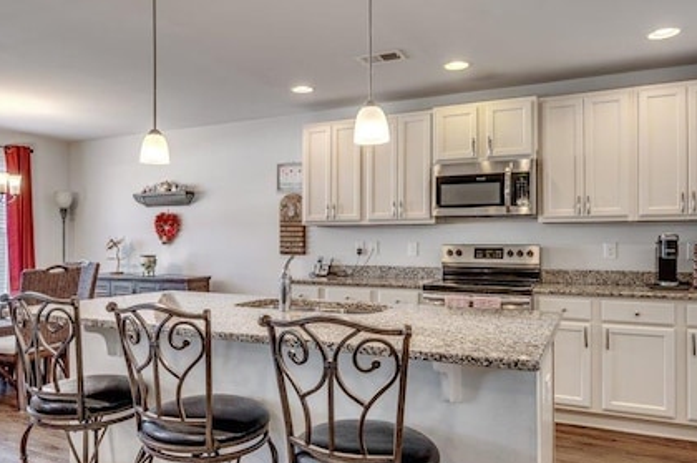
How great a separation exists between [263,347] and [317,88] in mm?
2730

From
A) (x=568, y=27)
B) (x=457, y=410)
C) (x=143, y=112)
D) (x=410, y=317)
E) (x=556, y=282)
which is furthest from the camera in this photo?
(x=143, y=112)

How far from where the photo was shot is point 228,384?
231cm

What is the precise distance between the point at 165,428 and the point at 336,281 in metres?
2.79

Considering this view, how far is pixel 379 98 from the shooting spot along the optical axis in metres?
4.80

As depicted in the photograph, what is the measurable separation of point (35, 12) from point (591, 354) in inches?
150

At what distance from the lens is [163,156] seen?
2.67 metres

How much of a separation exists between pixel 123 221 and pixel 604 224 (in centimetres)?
482

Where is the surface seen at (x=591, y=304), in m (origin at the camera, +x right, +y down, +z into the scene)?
(1.55, 0.47, 3.72)

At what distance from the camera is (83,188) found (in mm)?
6490

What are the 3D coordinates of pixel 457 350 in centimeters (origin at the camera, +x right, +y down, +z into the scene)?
(31, 35, 167)

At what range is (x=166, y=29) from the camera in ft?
10.5

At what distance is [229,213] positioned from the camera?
5626mm

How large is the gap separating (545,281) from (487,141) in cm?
113

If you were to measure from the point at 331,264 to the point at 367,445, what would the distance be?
347 centimetres

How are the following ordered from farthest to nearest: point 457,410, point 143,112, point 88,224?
point 88,224 → point 143,112 → point 457,410

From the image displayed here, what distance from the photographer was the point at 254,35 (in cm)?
332

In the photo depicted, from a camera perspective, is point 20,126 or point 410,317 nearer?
point 410,317

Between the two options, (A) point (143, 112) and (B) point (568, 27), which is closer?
(B) point (568, 27)

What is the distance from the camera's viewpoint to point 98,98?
4.64 m

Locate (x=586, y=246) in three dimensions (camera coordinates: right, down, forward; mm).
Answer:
(1741, 112, 4285)

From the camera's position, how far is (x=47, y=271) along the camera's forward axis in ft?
13.3

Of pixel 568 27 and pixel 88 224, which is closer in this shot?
pixel 568 27
